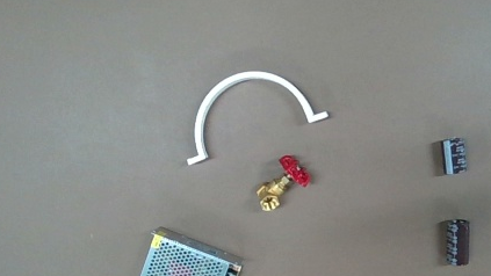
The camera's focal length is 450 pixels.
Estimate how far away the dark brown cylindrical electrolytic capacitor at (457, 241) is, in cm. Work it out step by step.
Real span ~ 6.4 cm
Edges: (457, 265), (458, 219)
Apparent span = sqrt((458 - 457)**2 + (265 - 219)**2) = 46 px
Distance from the camera = focal length * real span / apparent span = 450 * 6.4 / 46 = 62.6 cm
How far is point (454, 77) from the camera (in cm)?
61.5
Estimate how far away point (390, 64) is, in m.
0.611
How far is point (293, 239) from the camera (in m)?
0.650
